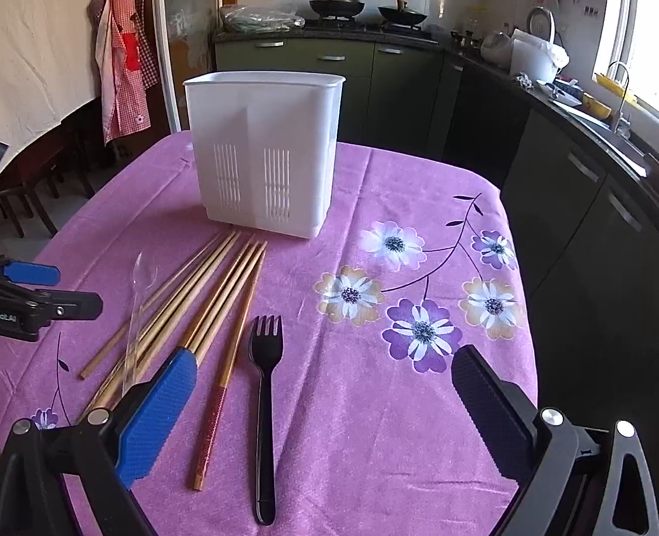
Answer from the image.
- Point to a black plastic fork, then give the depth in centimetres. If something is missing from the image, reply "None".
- (264, 387), 22 centimetres
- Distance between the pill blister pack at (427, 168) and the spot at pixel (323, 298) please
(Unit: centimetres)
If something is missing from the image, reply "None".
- None
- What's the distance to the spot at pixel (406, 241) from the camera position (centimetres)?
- 33 centimetres
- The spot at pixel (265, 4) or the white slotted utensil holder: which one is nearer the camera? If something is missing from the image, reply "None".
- the white slotted utensil holder
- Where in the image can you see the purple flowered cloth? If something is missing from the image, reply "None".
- (399, 387)
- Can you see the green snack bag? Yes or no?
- no
